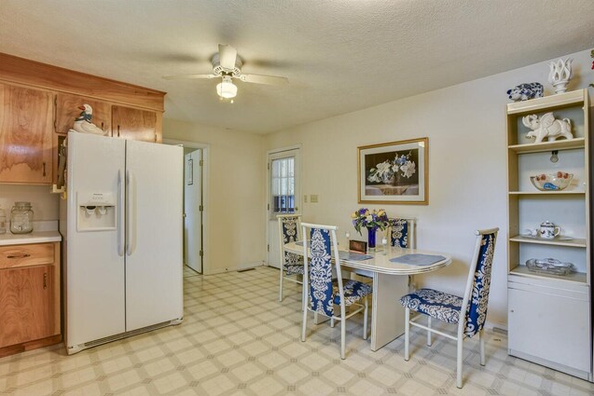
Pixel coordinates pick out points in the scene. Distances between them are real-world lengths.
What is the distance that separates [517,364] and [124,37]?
3729mm

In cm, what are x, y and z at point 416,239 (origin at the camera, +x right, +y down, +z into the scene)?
(133, 47, 333)

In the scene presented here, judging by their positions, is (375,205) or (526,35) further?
(375,205)

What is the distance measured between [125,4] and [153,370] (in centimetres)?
243

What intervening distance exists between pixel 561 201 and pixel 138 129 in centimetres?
396

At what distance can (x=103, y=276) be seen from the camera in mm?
2485

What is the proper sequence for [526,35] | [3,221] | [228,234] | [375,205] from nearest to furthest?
1. [526,35]
2. [3,221]
3. [375,205]
4. [228,234]

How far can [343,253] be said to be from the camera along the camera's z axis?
2675 millimetres

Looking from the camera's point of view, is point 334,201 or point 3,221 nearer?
point 3,221

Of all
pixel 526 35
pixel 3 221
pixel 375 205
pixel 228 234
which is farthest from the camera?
pixel 228 234

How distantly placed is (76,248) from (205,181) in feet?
8.14

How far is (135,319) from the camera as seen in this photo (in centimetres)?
264

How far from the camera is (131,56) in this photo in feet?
7.98

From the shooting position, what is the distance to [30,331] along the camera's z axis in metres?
2.39

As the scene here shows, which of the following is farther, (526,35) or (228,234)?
(228,234)

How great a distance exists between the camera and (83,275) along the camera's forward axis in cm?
239

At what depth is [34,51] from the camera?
2.37m

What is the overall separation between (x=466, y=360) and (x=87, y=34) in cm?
367

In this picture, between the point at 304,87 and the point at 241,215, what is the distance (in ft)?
8.96

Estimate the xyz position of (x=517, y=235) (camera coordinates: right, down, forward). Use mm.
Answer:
(1873, 317, 2546)

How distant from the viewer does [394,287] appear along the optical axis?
2.59 m

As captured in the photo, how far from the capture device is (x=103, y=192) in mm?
2485

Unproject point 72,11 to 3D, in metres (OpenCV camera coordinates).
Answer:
(-1.39, -1.16, 1.85)
